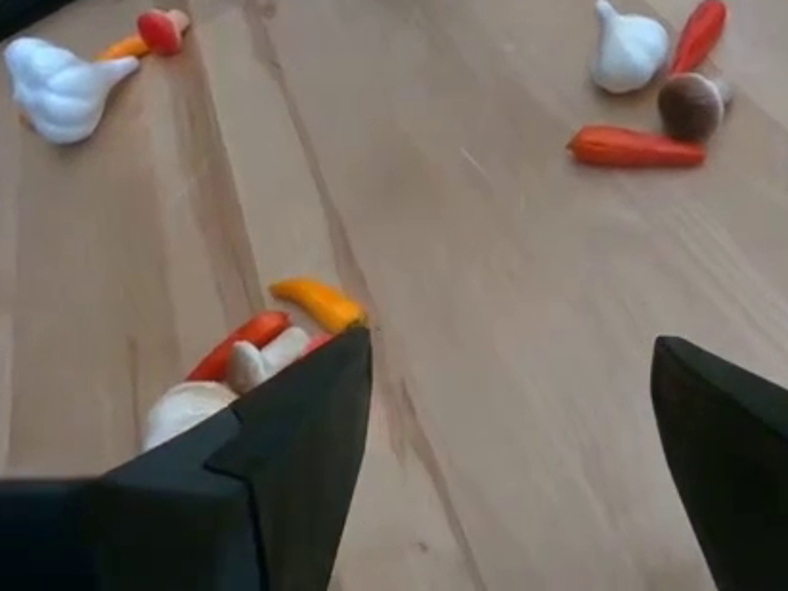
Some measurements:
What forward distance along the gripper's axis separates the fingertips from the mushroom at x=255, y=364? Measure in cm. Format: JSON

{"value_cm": 11.8}

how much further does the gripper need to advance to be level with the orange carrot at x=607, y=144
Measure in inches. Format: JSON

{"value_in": 6.5}

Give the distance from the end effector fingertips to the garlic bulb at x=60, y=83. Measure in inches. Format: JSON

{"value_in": 14.7}

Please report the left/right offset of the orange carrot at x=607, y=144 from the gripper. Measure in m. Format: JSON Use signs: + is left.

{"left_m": -0.053}

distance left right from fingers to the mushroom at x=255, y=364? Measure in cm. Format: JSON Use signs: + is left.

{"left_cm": 9.1}

